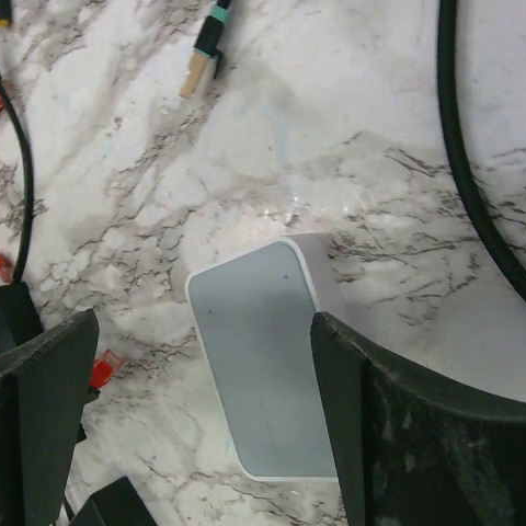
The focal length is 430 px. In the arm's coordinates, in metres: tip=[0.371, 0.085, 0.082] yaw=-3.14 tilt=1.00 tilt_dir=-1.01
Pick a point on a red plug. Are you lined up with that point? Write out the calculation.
Red plug: pixel (104, 367)
Going straight down, the gripper lands at: (273, 304)
Gap right in the image ≈ -0.095 m
Gap up in the image ≈ -0.041 m
Image right, in the arm's axes = (cos(yaw), sin(yaw)) = (cos(-3.14), sin(-3.14)) = (-1.000, -0.002)
Image up, in the arm's axes = (-sin(yaw), cos(yaw)) = (0.002, -1.000)
Move = gap right · image right + gap up · image up = -0.095 · (-1.000, -0.002) + (-0.041) · (0.002, -1.000) = (0.095, 0.041) m
Target = tip + move = (0.371, 0.085) + (0.095, 0.041) = (0.466, 0.126) m
Length of the move = √(0.095² + 0.041²) = 0.103 m
Lined up (within 0.02 m)? 0.103 ≥ 0.02, so no
